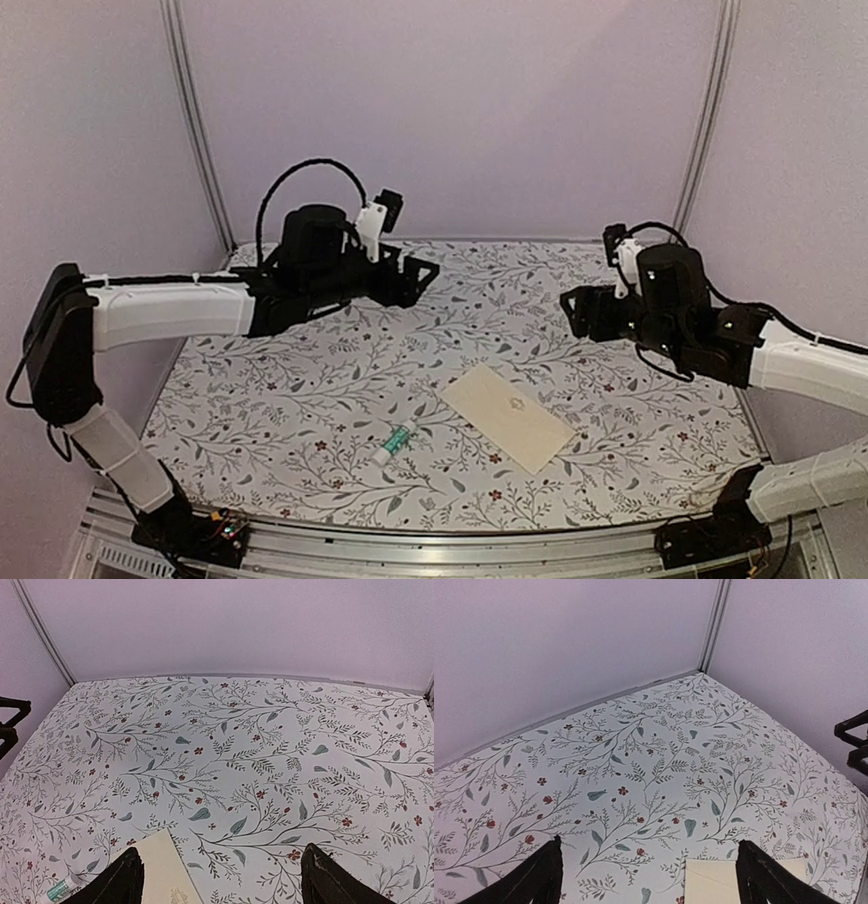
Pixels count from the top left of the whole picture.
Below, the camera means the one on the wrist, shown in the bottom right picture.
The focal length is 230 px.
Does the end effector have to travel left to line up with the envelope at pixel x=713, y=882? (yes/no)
no

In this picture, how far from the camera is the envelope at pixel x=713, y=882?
around 11.0 in

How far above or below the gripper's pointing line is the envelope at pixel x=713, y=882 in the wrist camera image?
down by 8.7 in

